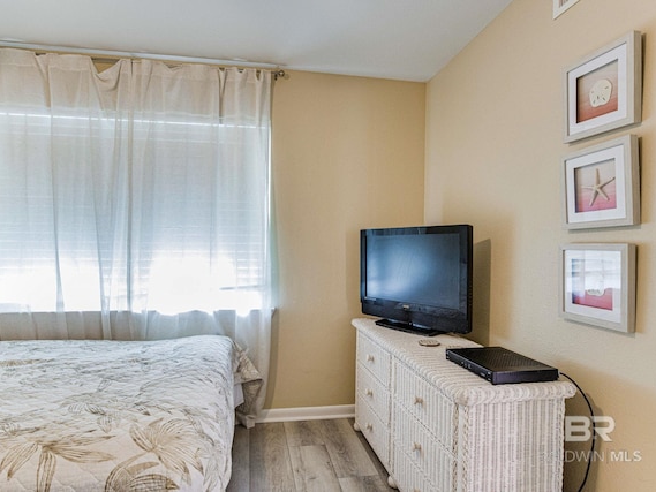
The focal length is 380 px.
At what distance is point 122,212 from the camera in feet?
8.01

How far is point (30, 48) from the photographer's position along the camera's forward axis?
93.0 inches

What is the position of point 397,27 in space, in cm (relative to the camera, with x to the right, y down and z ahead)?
(40, -127, 221)

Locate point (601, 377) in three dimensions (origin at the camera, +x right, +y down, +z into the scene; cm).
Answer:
(101, 49, 145)

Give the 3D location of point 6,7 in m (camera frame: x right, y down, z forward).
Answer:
(-1.75, -1.30, 1.97)

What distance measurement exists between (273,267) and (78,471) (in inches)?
69.7

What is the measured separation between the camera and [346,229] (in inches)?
113

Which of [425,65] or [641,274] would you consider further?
[425,65]

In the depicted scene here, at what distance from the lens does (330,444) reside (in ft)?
8.12

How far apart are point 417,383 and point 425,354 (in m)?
0.14

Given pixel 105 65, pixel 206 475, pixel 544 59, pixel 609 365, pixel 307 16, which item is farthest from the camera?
pixel 105 65

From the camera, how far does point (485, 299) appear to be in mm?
2156

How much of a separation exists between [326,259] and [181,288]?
1.05 m

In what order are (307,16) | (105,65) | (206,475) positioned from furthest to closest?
1. (105,65)
2. (307,16)
3. (206,475)

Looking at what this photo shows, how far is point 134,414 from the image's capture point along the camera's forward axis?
4.28ft

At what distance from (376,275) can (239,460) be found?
4.70ft

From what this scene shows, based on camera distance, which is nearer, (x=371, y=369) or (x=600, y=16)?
(x=600, y=16)

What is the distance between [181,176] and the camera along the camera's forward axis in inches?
100

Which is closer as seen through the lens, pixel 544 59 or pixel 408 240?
pixel 544 59

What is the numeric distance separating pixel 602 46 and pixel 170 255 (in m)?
2.49

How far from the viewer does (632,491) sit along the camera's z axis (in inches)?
52.8

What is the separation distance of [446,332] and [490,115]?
1.24 metres

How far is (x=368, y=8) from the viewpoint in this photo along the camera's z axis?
6.68 ft
